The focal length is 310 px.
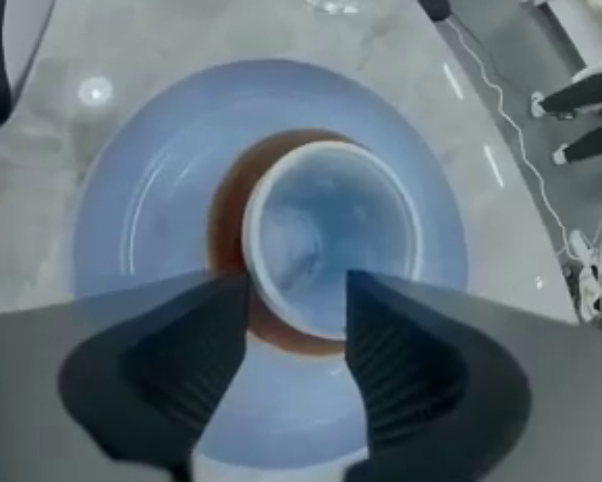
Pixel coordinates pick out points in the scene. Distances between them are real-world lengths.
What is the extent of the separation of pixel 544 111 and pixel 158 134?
7.858 feet

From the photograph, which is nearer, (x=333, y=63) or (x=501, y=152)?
(x=333, y=63)

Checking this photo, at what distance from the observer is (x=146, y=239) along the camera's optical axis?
0.589 feet

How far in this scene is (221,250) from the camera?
0.145 m

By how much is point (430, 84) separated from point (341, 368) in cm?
27.5

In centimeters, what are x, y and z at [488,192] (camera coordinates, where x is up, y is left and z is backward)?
(3.8, -19.1, -29.5)

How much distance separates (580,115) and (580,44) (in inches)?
37.70

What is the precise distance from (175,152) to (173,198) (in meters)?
0.029

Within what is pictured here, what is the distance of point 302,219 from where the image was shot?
156 mm

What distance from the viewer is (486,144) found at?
0.305 m

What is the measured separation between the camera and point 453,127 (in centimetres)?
28.8

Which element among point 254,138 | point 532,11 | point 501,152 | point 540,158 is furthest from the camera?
point 532,11

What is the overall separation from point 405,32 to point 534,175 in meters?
1.805

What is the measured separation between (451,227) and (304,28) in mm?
215

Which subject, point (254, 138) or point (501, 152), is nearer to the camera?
point (254, 138)

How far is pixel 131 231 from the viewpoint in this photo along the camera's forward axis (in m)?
0.176

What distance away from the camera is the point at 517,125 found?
1606 mm

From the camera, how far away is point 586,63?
6.984ft

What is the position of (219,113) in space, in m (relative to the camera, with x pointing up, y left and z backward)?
(0.082, 0.056, -0.193)

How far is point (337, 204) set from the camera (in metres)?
0.150

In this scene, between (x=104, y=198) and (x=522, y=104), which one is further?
(x=522, y=104)

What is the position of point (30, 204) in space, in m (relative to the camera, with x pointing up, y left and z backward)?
(0.009, 0.164, -0.160)

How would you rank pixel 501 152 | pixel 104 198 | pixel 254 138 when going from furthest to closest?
pixel 501 152 > pixel 254 138 > pixel 104 198
